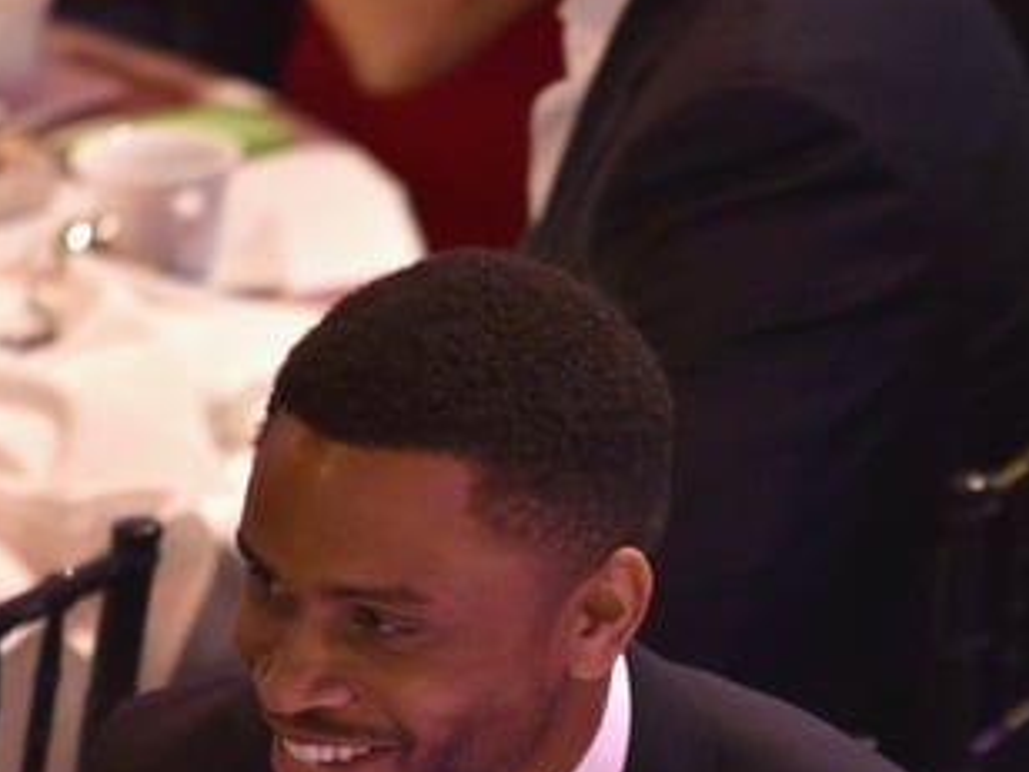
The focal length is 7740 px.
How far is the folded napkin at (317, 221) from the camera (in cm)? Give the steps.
Endpoints: (215, 246), (426, 246)
Real size ≈ 23.7 cm
Apparent size = 426 − 215 = 211 px
Distance from the camera = focal length × real size / apparent size = 7740 × 23.7 / 211 = 869.4 cm
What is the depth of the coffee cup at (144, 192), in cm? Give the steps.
Endpoints: (68, 161), (241, 161)
Real size ≈ 18.6 cm
Apparent size = 241 − 68 = 173 px
Distance from the camera = focal length × real size / apparent size = 7740 × 18.6 / 173 = 832.2 cm
